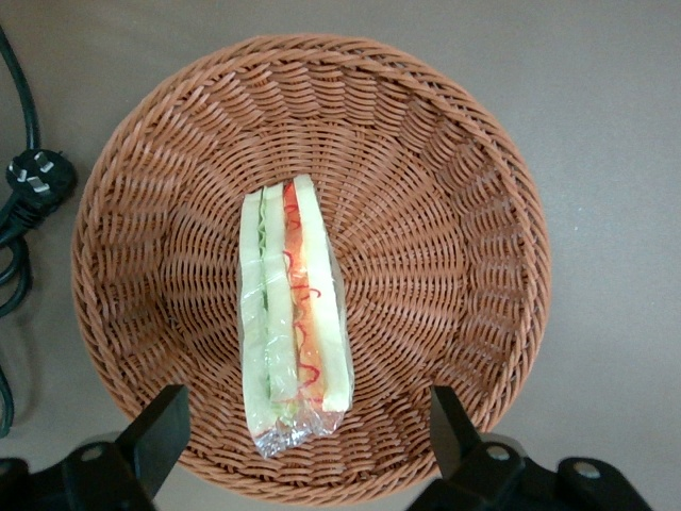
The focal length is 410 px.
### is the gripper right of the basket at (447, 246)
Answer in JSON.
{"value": false}

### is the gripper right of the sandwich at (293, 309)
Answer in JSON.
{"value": true}

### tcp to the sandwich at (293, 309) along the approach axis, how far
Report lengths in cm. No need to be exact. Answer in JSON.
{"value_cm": 5}

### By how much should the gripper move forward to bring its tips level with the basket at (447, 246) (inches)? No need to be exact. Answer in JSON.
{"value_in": 5}

